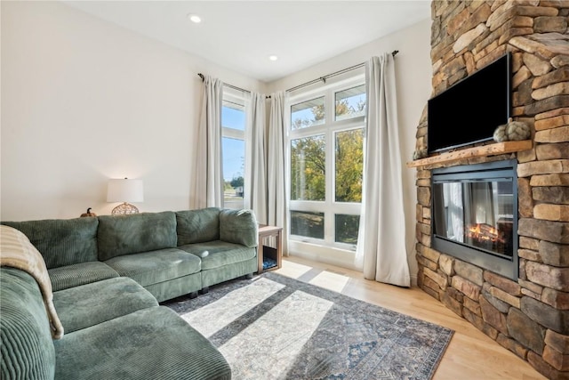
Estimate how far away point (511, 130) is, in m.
1.671
